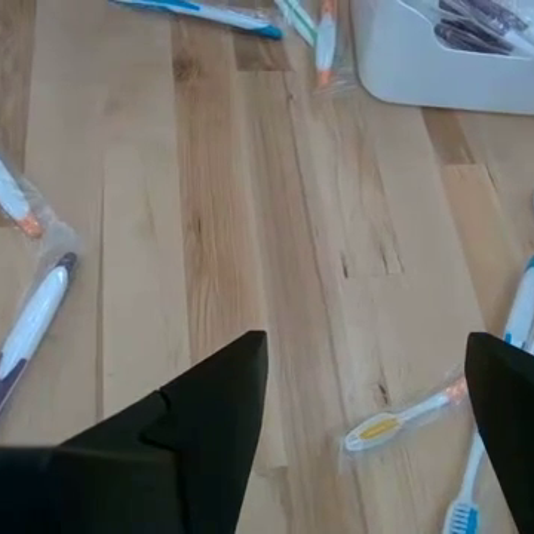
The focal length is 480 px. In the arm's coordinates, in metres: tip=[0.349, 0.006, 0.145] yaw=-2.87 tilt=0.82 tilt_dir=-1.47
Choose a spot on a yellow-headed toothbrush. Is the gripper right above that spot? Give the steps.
Yellow-headed toothbrush: pixel (404, 419)
Where the gripper would land: (284, 432)
Error right in the picture ~ 0.065 m
Error up in the picture ~ 0.009 m
Picture right, in the arm's axes = (cos(yaw), sin(yaw)) = (cos(-2.87), sin(-2.87)) = (-0.963, -0.268)
Picture up, in the arm's axes = (-sin(yaw), cos(yaw)) = (0.268, -0.963)
Move = error right * picture right + error up * picture up = 0.065 * (-0.963, -0.268) + 0.009 * (0.268, -0.963) = (-0.060, -0.026) m
New position = tip + move = (0.349, 0.006) + (-0.060, -0.026) = (0.289, -0.020) m
Distance to move = sqrt((-0.060)**2 + (-0.026)**2) = 0.065 m
Lined up (within 0.02 m)? 0.065 >= 0.02, so no
